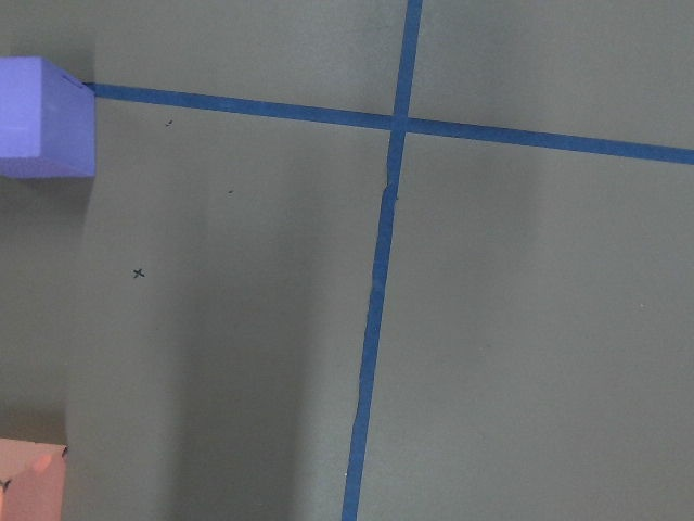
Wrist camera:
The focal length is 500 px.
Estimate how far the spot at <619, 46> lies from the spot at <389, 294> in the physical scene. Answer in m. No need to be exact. about 0.23 m
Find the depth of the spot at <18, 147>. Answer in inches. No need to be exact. about 11 in
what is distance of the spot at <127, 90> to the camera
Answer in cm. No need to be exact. about 35 cm
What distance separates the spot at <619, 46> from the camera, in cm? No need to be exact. about 34 cm
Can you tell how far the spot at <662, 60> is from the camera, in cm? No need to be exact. about 34 cm
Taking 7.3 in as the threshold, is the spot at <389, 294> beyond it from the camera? yes
